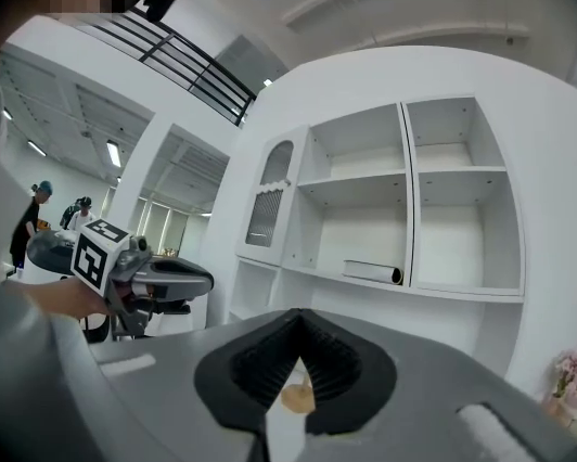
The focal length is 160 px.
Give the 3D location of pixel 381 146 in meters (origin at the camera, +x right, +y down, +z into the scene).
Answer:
(0.436, -0.404, 0.661)

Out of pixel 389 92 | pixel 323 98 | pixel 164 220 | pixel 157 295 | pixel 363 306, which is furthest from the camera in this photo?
pixel 164 220

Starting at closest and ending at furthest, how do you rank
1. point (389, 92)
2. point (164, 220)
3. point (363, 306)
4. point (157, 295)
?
point (157, 295) → point (363, 306) → point (389, 92) → point (164, 220)

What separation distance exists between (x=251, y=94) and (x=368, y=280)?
2.91 metres

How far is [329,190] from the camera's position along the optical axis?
598mm

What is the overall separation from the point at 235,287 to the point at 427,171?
33.12 inches

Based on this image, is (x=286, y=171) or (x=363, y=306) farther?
(x=286, y=171)

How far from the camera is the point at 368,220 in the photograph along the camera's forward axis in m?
0.64

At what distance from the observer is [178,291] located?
17.8 centimetres

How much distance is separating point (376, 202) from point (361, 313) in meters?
0.45

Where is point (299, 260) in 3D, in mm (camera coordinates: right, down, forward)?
(45, 120, 650)

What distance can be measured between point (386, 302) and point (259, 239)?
1.833 feet

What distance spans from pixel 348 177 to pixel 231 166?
1.59 m

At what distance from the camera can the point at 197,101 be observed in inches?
58.85

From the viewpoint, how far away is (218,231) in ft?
4.83

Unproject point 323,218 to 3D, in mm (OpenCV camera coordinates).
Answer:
(170, -61, 780)

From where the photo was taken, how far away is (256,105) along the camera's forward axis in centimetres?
192.7

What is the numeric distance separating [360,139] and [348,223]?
0.40m

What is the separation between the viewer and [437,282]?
0.42 meters

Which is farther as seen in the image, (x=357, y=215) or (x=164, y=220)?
(x=164, y=220)

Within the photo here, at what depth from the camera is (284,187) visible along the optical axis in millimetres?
650

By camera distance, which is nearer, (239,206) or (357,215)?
(357,215)

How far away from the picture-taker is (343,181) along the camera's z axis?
20.22 inches
